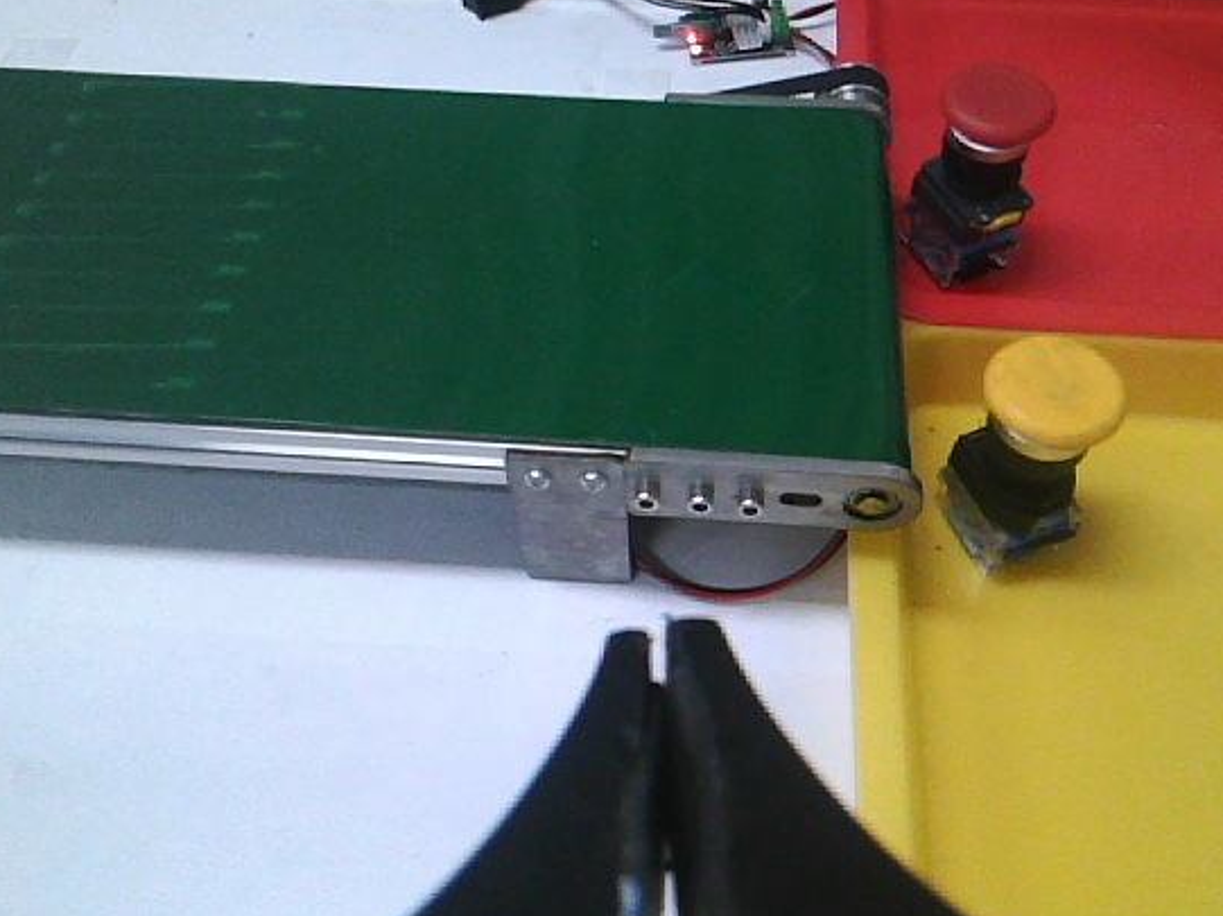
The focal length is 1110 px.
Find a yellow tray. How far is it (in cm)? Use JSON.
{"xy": [1120, 733], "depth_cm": 32.5}
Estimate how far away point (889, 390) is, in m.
0.316
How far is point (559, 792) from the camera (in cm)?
8.3
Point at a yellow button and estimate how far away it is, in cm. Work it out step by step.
Pixel: (1050, 387)
Edge pixels: (1022, 341), (1086, 447)
Span in pixels = sqrt((1086 - 1022)^2 + (447 - 341)^2) = 124 px
Real span: about 3.5 cm
Distance from the camera = focal length * real span / span in pixels = 1110 * 3.5 / 124 = 31.3 cm
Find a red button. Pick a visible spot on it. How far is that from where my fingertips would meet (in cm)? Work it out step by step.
Where the fingertips would meet: at (682, 713), depth: about 11.7 cm
Red button: at (993, 105), depth: about 37.5 cm
Ahead = object depth - fingertip depth = 37.5 - 11.7 = 25.8 cm
Right of the fingertips: about 11.1 cm
Down from the fingertips: about -13.3 cm
Straight-line distance = sqrt(ahead^2 + right^2 + down^2) = sqrt(25.8^2 + 11.1^2 + (-13.3)^2) = 31.1 cm
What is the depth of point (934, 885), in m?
0.301
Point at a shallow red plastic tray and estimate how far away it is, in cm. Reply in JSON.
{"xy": [1206, 179], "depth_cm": 46.2}
